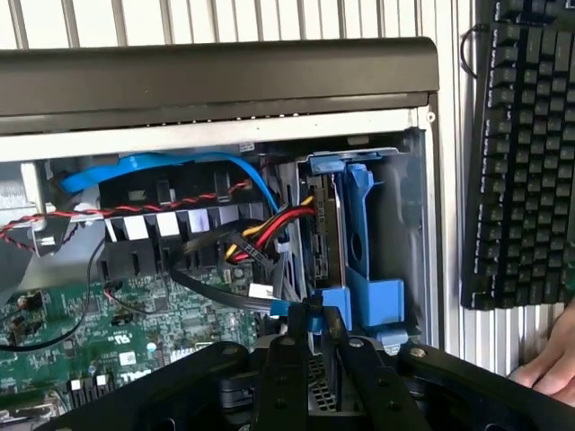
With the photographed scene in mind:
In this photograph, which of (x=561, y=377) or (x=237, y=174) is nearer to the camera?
(x=237, y=174)

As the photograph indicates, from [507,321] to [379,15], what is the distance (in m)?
0.373

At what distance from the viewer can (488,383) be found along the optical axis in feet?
0.281

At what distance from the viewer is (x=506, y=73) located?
0.335 m

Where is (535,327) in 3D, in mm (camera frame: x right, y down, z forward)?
(302, 132, 425)

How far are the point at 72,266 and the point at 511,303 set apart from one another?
440 mm

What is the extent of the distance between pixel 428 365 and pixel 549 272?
0.380 meters

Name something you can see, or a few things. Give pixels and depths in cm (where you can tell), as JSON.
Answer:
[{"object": "disk", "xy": [327, 224], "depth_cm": 20.0}, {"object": "black keyboard", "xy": [530, 152], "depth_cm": 35.6}, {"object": "blue flat cable", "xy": [142, 162]}]

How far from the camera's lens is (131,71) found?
6.17 inches

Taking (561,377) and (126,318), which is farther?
(561,377)

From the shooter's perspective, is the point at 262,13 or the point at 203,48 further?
the point at 262,13

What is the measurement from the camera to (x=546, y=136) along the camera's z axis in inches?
14.18

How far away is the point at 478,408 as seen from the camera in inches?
3.34

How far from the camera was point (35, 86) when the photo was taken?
0.151 meters

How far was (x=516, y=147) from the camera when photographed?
1.157 feet

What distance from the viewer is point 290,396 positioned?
0.255ft

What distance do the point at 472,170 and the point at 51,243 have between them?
1.237 ft

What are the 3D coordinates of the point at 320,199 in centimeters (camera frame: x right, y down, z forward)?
(1.8, -1.0, 18.8)
